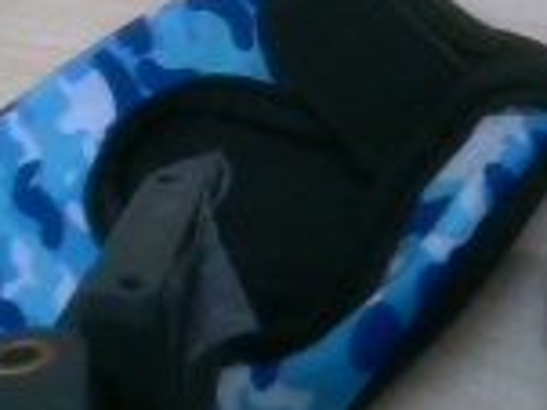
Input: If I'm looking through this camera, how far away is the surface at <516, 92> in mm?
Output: 105
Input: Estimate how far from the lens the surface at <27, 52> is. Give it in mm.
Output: 163
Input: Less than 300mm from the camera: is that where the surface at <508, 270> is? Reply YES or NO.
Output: YES
